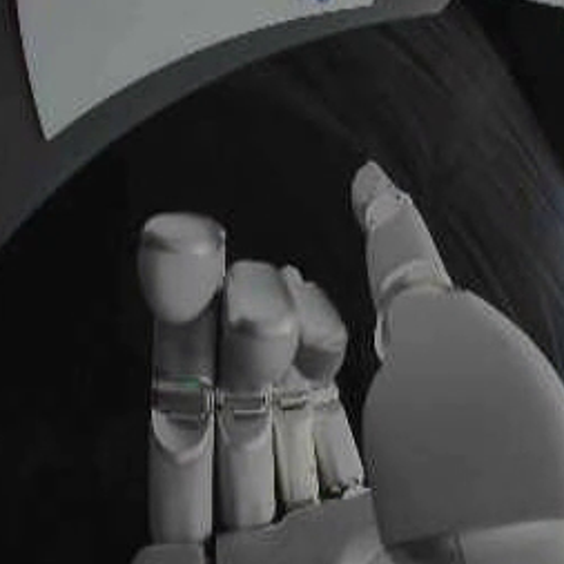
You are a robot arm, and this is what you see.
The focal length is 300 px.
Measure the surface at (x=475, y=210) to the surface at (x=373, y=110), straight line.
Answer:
20.1 in
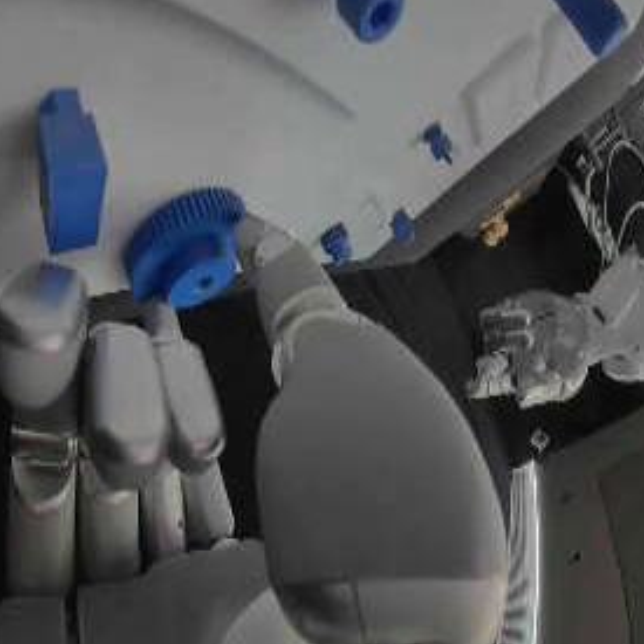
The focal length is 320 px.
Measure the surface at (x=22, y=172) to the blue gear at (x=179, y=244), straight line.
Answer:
2.5 in
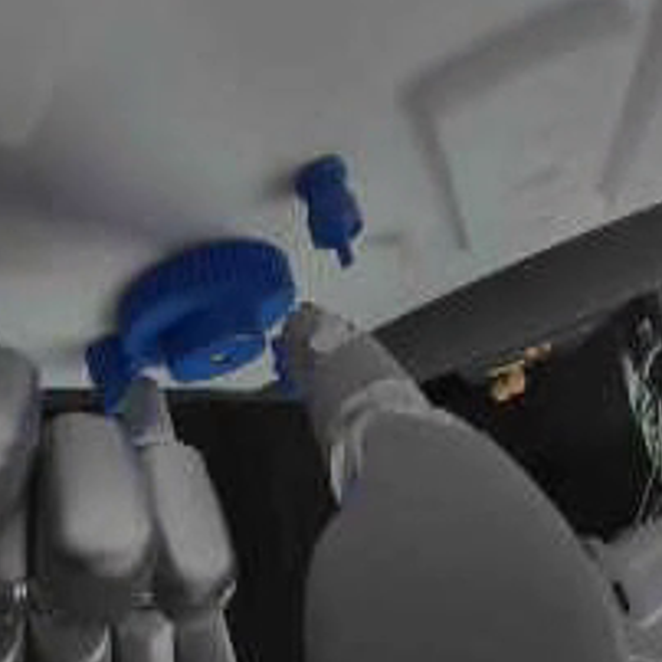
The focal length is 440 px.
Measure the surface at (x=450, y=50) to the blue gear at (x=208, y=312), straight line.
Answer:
3.4 in
